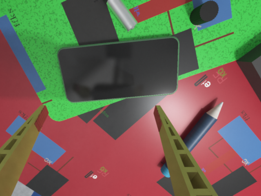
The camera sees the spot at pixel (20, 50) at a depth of 16.0 centimetres.
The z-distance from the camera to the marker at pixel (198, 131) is 19.7 centimetres.
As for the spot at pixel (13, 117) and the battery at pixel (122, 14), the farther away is the spot at pixel (13, 117).
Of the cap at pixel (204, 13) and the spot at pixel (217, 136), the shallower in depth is the cap at pixel (204, 13).
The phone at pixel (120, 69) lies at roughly 16.9 centimetres from the camera.
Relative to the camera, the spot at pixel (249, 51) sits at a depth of 18.3 centimetres.
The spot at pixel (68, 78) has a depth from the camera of 16.7 centimetres.
